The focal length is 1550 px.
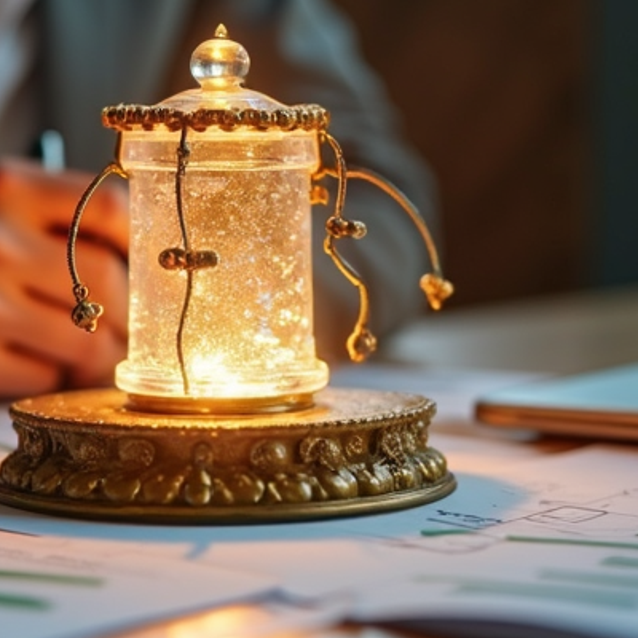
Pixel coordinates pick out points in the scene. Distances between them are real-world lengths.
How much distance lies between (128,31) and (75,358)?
76cm

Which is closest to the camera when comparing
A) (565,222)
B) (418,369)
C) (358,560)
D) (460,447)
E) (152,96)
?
(358,560)

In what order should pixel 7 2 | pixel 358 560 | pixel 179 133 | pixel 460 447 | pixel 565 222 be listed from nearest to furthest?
pixel 358 560 < pixel 179 133 < pixel 460 447 < pixel 7 2 < pixel 565 222

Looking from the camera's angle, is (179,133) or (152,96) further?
(152,96)

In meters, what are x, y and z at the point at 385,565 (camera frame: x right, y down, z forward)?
(0.02, 0.09, 0.59)

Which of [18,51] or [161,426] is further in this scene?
[18,51]

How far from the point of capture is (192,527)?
2.16 ft

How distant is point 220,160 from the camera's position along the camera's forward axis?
737 millimetres

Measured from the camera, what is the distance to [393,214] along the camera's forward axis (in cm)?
150

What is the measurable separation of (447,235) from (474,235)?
7 centimetres

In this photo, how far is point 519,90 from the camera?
3.00 metres

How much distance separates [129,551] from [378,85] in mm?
2588

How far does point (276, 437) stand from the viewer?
68cm

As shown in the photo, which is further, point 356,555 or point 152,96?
point 152,96

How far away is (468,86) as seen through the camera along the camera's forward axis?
10.0 feet

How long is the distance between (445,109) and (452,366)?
1780mm

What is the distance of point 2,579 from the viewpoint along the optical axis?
554 millimetres

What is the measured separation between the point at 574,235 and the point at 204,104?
234 cm

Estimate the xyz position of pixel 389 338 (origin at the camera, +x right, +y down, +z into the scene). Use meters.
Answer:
(0.07, 0.02, 1.54)

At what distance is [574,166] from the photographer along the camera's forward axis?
117 inches

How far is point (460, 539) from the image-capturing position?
0.64 m

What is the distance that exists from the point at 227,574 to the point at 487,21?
8.40 feet

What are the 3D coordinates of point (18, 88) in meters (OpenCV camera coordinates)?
(-0.33, -0.26, 1.71)
